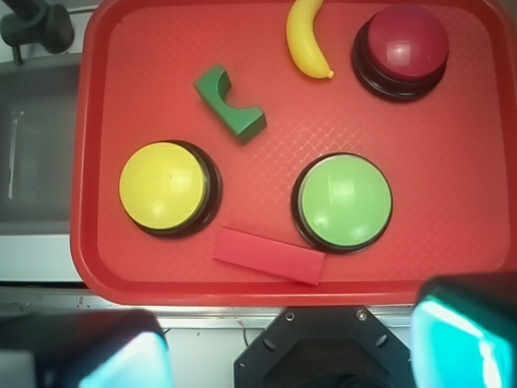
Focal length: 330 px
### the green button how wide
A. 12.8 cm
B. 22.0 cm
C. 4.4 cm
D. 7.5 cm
D

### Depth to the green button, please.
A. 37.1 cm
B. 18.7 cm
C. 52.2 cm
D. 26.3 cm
D

